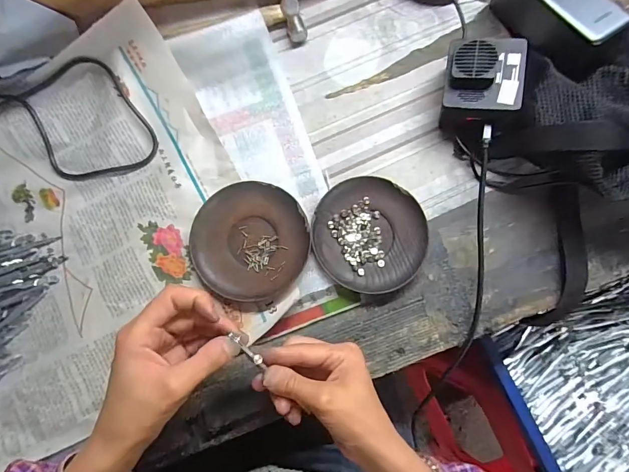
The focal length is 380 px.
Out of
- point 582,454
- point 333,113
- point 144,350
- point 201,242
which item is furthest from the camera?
point 582,454

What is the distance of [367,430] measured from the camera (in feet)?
0.934

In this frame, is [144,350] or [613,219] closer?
[144,350]

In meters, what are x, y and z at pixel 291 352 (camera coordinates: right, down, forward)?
(-0.018, 0.093, 0.304)

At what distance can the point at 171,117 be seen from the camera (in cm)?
40.2

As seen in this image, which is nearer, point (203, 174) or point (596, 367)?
point (203, 174)

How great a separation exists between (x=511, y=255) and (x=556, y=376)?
21.8cm

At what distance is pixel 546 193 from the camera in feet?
1.301

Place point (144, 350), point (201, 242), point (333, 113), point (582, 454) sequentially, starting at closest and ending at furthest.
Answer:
point (144, 350)
point (201, 242)
point (333, 113)
point (582, 454)

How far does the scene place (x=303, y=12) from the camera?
438 mm

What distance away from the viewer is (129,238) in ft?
1.270

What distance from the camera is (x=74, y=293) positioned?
0.379m

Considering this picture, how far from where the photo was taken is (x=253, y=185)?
384 millimetres

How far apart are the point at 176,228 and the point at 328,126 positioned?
7.67 inches

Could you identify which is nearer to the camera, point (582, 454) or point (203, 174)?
point (203, 174)

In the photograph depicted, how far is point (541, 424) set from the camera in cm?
48.9

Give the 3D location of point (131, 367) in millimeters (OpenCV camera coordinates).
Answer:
(-127, 91, 263)

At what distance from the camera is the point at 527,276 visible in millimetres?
393

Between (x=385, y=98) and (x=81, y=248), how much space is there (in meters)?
0.361

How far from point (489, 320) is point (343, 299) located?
149mm

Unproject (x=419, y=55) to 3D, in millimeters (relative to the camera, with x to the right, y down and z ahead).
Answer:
(120, -205, 433)

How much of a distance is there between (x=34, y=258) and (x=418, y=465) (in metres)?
0.404

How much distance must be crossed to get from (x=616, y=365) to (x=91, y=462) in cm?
61.2
